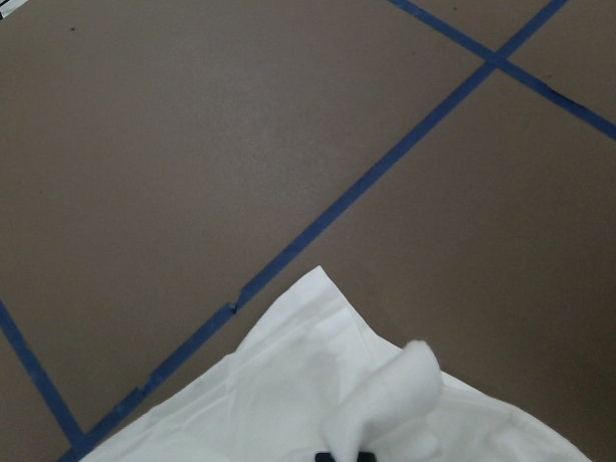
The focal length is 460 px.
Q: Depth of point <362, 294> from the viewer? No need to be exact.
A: around 0.30 meters
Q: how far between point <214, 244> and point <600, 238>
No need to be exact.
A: around 0.25 meters
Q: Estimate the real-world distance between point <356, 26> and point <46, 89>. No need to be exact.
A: around 0.28 meters
